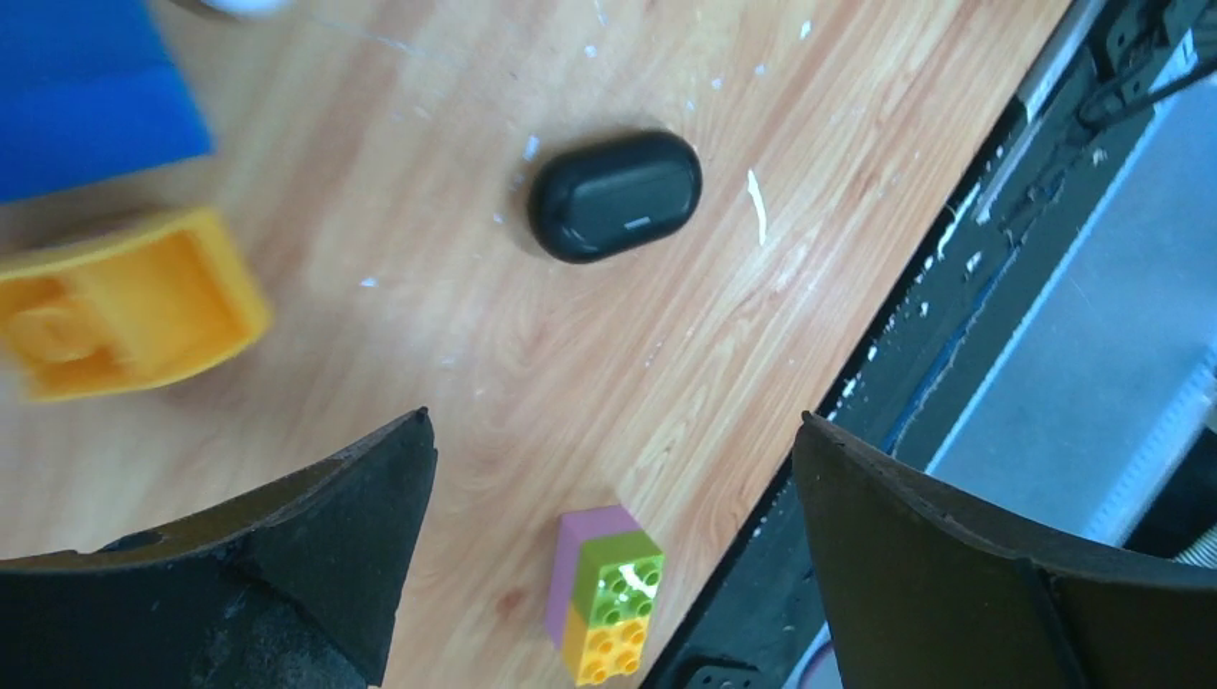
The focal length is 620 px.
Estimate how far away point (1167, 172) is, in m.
0.43
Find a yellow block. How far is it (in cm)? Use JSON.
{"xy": [602, 652], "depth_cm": 26.4}
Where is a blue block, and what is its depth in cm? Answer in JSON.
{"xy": [99, 114], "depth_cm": 13.2}
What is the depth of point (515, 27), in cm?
19.6
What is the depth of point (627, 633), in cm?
26.9
